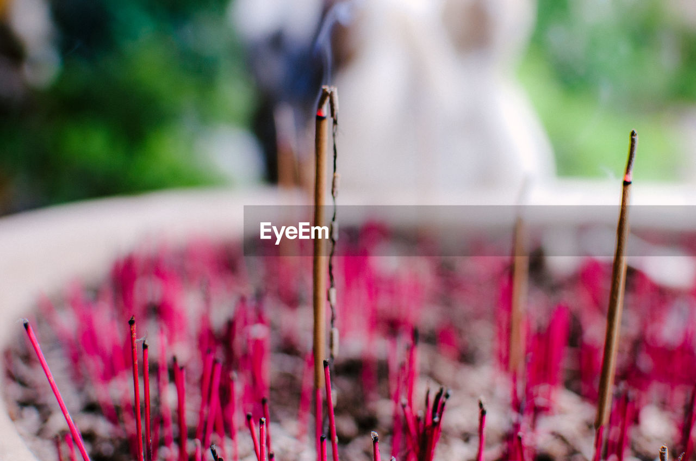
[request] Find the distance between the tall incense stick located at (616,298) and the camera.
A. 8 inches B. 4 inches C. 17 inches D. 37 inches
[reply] A. 8 inches
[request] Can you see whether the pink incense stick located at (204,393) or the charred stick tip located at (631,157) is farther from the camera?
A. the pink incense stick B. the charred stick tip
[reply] A. the pink incense stick
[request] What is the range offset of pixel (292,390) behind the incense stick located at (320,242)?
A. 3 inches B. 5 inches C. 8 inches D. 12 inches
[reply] B. 5 inches
